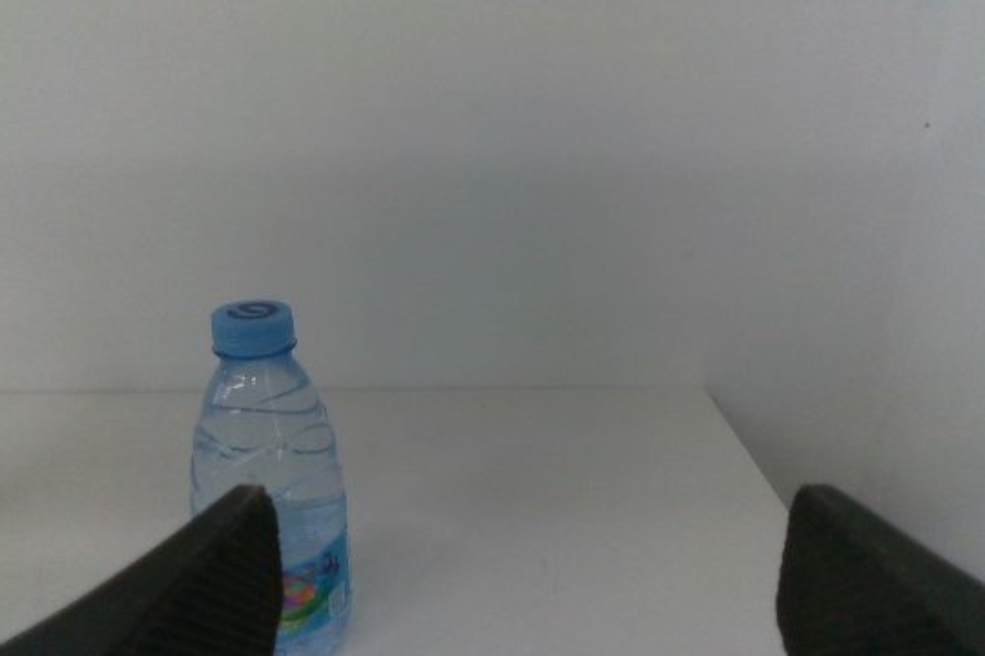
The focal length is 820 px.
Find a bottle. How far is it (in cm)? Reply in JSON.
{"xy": [263, 434], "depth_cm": 32.4}
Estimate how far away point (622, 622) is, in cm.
39.7
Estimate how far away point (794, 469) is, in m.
0.692
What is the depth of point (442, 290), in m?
0.621
